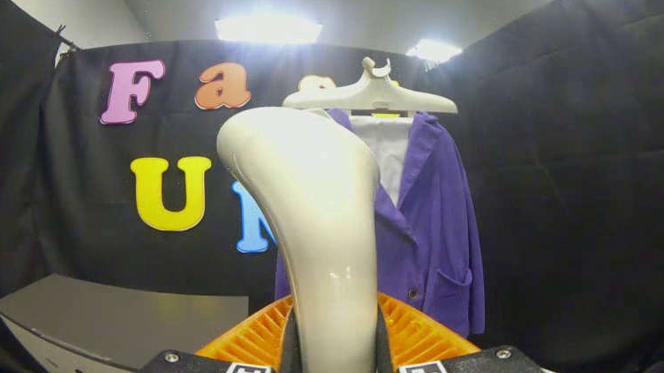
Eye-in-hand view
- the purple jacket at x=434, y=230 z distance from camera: 52.0 cm.
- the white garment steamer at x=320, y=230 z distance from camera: 11.6 cm.
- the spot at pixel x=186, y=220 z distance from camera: 94.5 cm.
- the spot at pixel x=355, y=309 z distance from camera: 10.7 cm.
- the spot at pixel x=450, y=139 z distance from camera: 57.0 cm.
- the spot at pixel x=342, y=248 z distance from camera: 11.6 cm.
